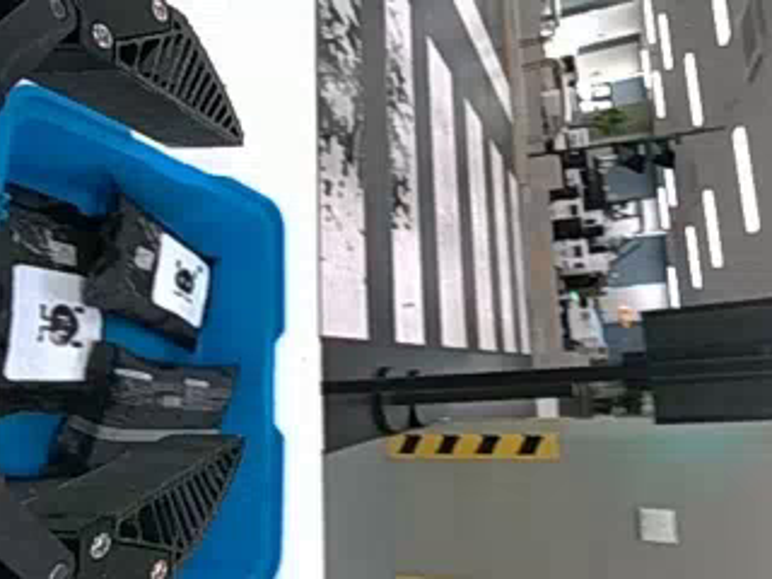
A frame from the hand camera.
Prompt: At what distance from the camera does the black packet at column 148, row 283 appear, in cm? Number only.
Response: 36.9

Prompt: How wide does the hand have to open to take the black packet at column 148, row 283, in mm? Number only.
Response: 69

